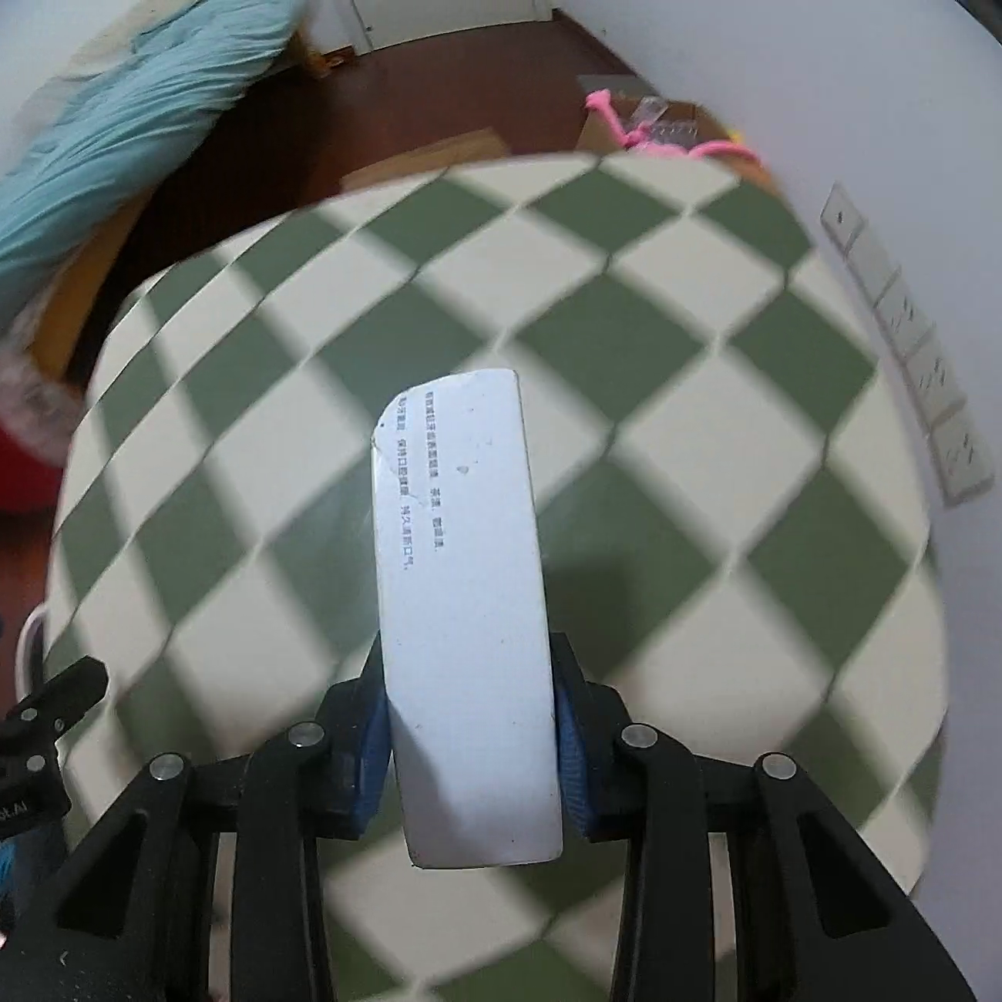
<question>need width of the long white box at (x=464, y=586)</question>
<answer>0.035 metres.</answer>
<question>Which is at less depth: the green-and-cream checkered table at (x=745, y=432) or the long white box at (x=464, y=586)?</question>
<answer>The long white box.</answer>
